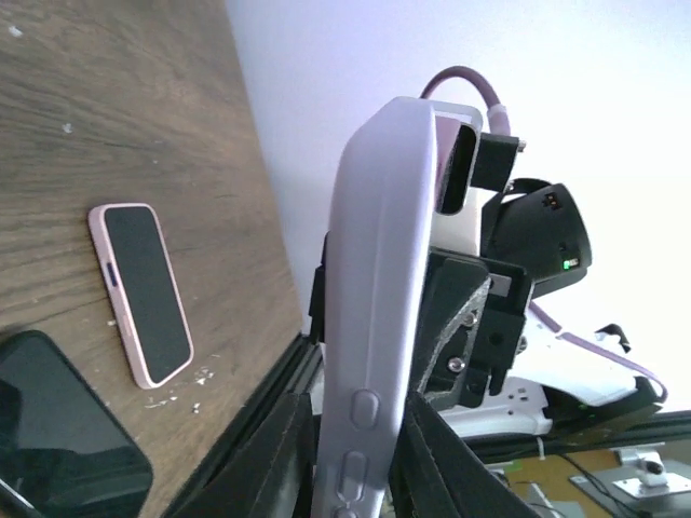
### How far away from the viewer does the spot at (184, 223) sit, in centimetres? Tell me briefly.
From the viewpoint of this photo, the spot at (184, 223) is 45.6 cm away.

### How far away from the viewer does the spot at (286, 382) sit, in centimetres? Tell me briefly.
From the viewpoint of this photo, the spot at (286, 382) is 65.3 cm away.

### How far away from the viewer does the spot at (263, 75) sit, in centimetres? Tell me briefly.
From the viewpoint of this photo, the spot at (263, 75) is 79.4 cm away.

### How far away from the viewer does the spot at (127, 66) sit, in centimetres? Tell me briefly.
From the viewpoint of this photo, the spot at (127, 66) is 41.2 cm away.

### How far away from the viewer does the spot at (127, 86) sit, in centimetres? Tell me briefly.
From the viewpoint of this photo, the spot at (127, 86) is 40.5 cm away.

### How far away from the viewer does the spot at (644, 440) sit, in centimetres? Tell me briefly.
From the viewpoint of this photo, the spot at (644, 440) is 79.8 cm away.

